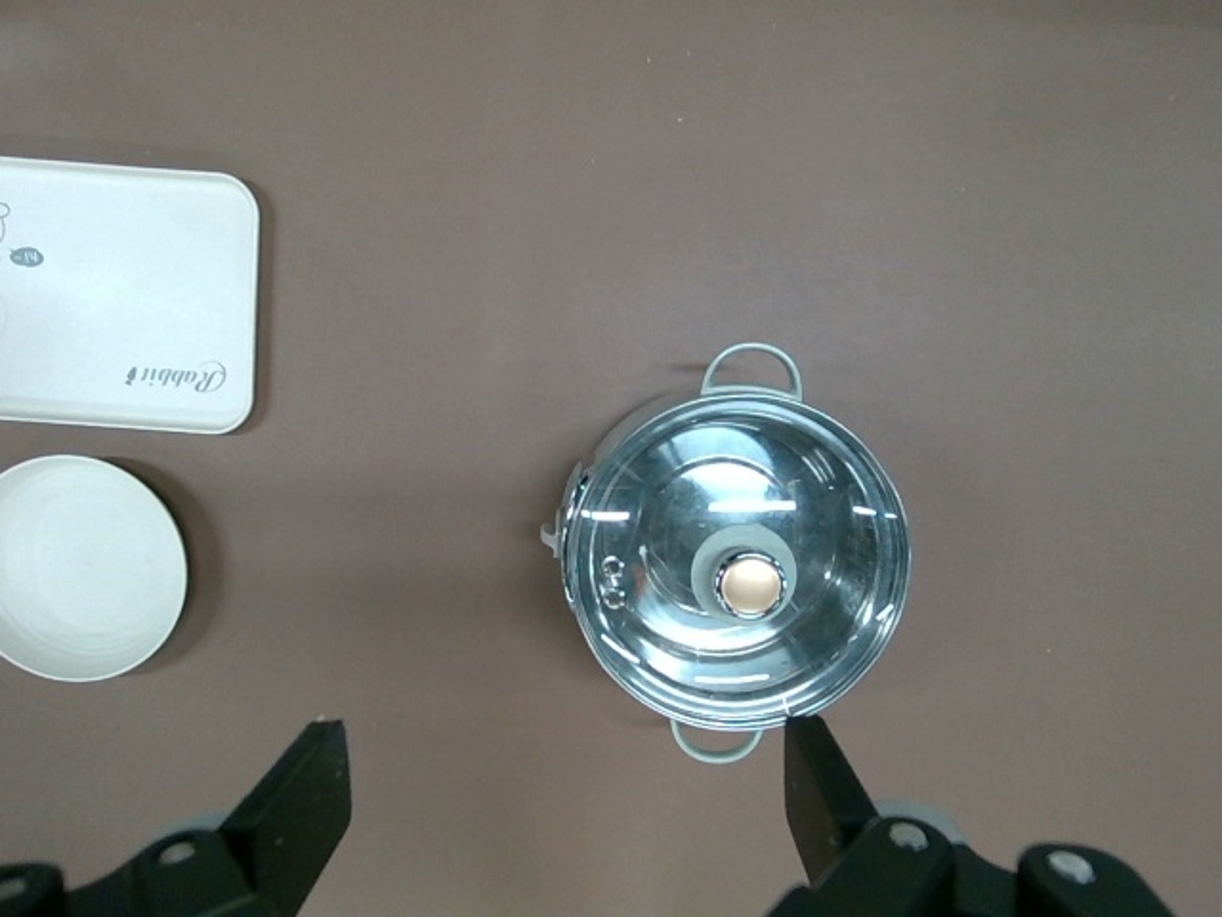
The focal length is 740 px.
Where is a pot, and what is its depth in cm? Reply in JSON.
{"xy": [728, 539], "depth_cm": 48.9}
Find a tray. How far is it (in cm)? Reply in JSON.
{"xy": [128, 266], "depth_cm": 62.6}
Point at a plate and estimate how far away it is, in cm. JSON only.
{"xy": [90, 545], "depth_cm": 64.9}
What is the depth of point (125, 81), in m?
0.616
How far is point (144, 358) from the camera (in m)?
0.634
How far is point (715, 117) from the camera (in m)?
0.616
